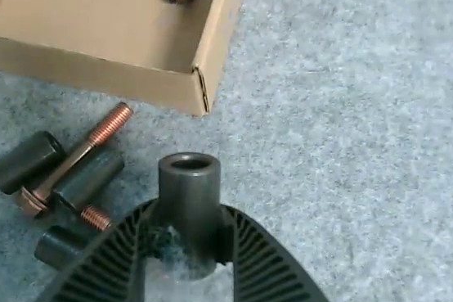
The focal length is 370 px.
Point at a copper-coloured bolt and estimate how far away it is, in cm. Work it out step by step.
Location: (31, 200)
Opposite edges: (22, 209), (132, 112)
Apparent span = sqrt((132 - 22)^2 + (209 - 112)^2) = 147 px
Actual span: about 7.3 cm
Distance = focal length * actual span / apparent span = 370 * 7.3 / 147 = 18.4 cm
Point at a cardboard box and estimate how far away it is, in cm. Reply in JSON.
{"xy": [78, 15], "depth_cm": 22.4}
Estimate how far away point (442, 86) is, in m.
0.201
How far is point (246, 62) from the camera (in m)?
0.211
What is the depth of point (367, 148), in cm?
19.4
